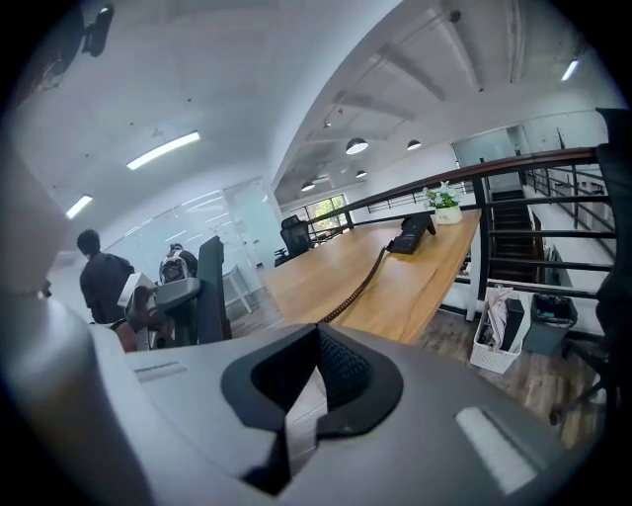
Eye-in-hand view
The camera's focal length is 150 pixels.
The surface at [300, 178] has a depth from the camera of 5.0 m.
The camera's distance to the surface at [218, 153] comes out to 2.5 m.
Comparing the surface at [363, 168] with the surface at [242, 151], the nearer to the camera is the surface at [242, 151].
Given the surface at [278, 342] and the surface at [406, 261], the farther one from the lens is the surface at [406, 261].
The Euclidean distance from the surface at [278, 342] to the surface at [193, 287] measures 0.2 m.
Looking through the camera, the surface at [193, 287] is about 0.2 m away.
